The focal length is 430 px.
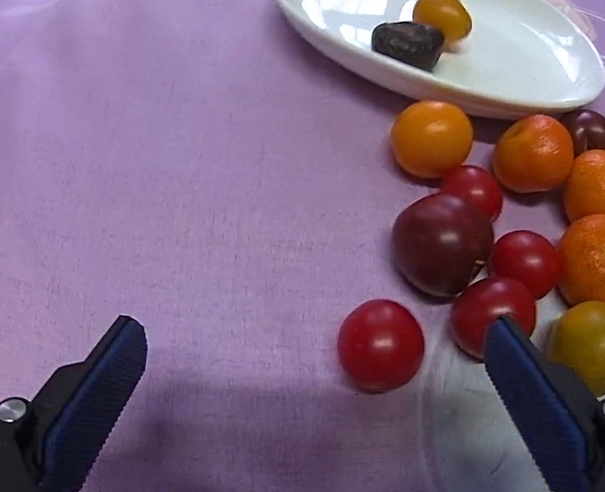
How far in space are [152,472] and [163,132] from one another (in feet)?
0.51

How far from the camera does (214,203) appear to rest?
0.602ft

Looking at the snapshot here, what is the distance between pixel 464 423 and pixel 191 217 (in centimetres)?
13.6

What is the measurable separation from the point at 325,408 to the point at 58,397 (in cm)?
9.1

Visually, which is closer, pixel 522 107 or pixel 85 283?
pixel 85 283

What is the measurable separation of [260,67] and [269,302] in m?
0.15

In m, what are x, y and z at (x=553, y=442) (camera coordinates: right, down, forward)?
(0.051, 0.042, 0.070)

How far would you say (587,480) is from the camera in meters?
0.06

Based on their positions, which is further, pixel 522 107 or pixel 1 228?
pixel 522 107

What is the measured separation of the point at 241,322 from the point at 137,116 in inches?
5.00

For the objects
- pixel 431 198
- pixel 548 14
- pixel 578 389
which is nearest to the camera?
pixel 578 389

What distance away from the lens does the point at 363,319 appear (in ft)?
0.44

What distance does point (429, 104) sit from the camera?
185 mm

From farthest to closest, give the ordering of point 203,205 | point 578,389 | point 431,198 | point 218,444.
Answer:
point 203,205 > point 431,198 > point 218,444 > point 578,389

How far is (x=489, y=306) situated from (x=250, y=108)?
0.509 ft

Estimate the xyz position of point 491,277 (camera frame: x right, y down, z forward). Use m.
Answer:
(0.070, 0.013, 0.148)

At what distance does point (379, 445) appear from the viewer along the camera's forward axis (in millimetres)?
134

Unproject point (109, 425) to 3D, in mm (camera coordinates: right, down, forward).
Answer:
(-46, 44, 89)

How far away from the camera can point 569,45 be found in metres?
0.28

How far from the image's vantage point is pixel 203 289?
16.1 cm

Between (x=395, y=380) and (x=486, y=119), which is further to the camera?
(x=486, y=119)

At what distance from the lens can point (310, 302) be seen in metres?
0.16

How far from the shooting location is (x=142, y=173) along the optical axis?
188 millimetres
